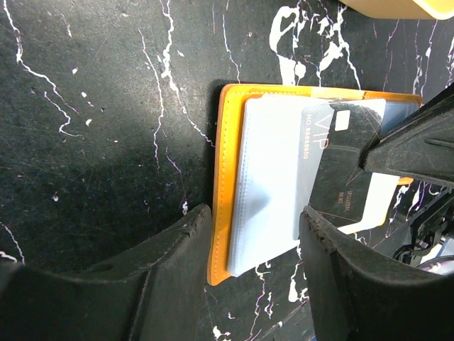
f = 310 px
the orange cover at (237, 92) axial distance ahead of gripper: 3 centimetres.
